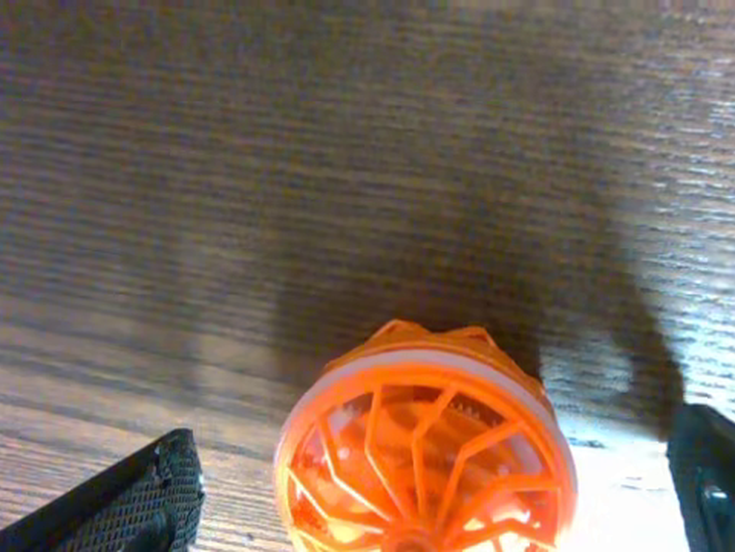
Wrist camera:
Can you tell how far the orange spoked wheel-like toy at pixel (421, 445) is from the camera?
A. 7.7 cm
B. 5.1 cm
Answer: A
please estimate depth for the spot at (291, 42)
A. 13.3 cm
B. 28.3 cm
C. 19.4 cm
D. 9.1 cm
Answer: D
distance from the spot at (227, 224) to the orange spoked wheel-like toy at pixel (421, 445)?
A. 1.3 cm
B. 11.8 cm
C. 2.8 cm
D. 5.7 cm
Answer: D
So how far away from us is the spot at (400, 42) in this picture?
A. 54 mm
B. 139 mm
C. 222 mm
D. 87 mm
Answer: D
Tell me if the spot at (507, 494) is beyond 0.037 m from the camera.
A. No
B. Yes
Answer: B
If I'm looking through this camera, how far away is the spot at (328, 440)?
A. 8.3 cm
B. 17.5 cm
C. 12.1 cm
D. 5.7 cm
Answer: A
